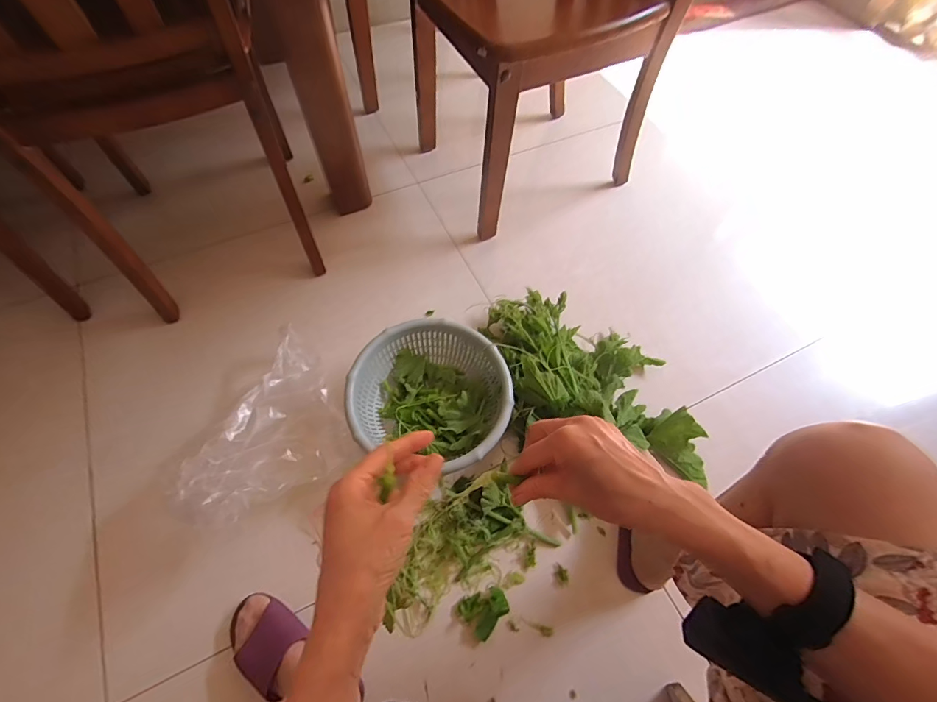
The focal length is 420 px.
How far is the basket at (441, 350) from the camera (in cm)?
77.2
